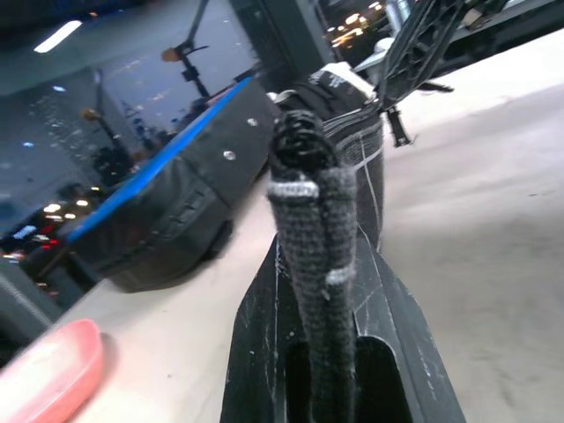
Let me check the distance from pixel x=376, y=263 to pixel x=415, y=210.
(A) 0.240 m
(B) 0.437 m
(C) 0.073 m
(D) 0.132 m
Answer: (A) 0.240 m
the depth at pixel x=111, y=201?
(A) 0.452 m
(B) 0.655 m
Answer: (A) 0.452 m
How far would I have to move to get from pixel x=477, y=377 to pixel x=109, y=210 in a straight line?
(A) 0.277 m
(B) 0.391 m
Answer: (B) 0.391 m
